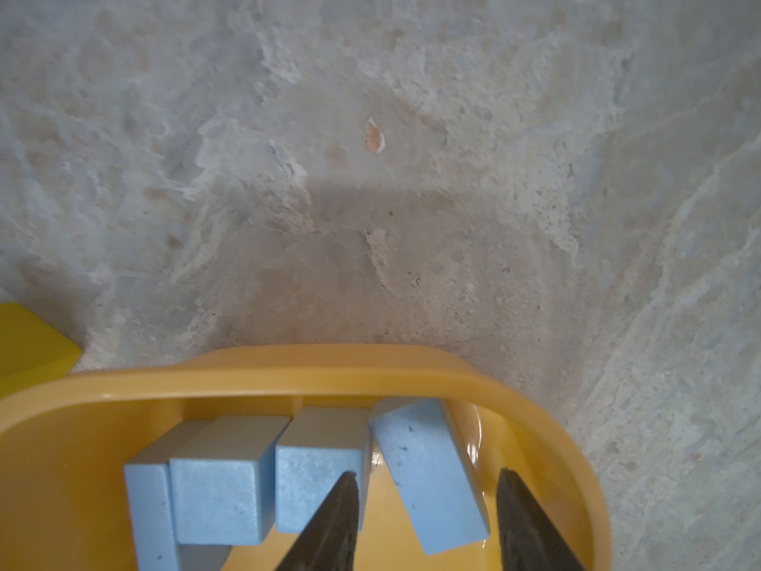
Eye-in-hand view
Q: Am I closer to the blue brick at pixel (223, 467) or to the blue block at pixel (414, 429)?
A: The blue block.
Q: gripper to the glossy yellow tray at pixel (65, 431) move?? left right up down fwd back
A rough figure will do.
A: 4 inches to the left, 1 inch up and 0 inches back, relative to the hand.
